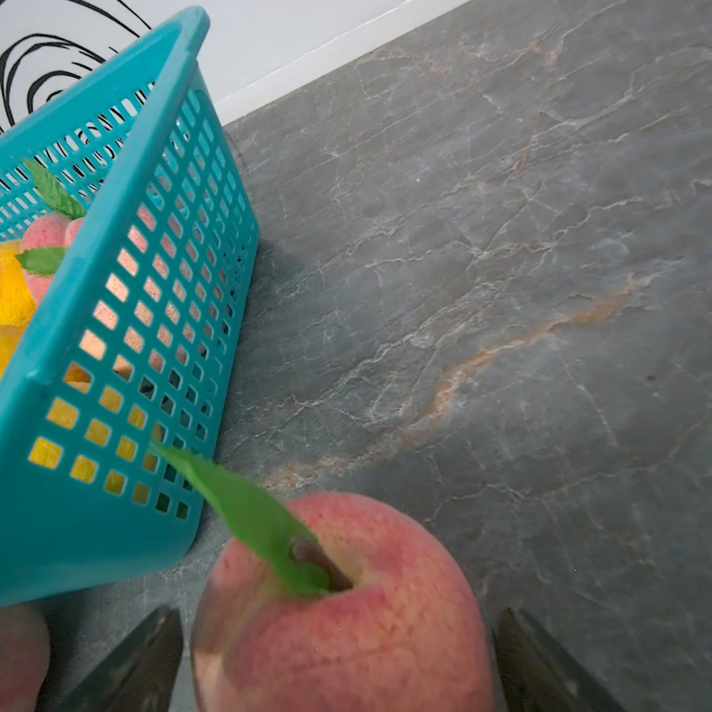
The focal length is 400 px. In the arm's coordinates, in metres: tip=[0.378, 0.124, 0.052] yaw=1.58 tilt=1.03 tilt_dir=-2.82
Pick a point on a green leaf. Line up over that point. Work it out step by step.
Green leaf: pixel (262, 525)
Where the gripper would land: (341, 581)
Offset right in the image: about -0.010 m
Offset up in the image: about 0.009 m
Image right, in the arm's axes = (cos(yaw), sin(yaw)) = (cos(1.58), sin(1.58)) = (-0.009, 1.000)
Image up, in the arm's axes = (-sin(yaw), cos(yaw)) = (-1.000, -0.009)
Move = offset right * image right + offset up * image up = -0.010 * (-0.009, 1.000) + 0.009 * (-1.000, -0.009) = (-0.009, -0.010) m
New position = tip + move = (0.378, 0.124) + (-0.009, -0.010) = (0.369, 0.114) m
Length of the move = sqrt((-0.009)^2 + (-0.010)^2) = 0.013 m
Lined up before moving (within 0.02 m)? 0.013 < 0.02, so yes
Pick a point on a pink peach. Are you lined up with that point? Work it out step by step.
Pink peach: pixel (380, 646)
Where the gripper would land: (341, 581)
Offset right in the image: about 0.014 m
Offset up in the image: about -0.010 m
Image right, in the arm's axes = (cos(yaw), sin(yaw)) = (cos(1.58), sin(1.58)) = (-0.009, 1.000)
Image up, in the arm's axes = (-sin(yaw), cos(yaw)) = (-1.000, -0.009)
Move = offset right * image right + offset up * image up = 0.014 * (-0.009, 1.000) + (-0.010) * (-1.000, -0.009) = (0.010, 0.014) m
New position = tip + move = (0.378, 0.124) + (0.010, 0.014) = (0.388, 0.138) m
Length of the move = sqrt(0.010^2 + 0.014^2) = 0.017 m
Lined up (within 0.02 m)? 0.017 < 0.02, so yes
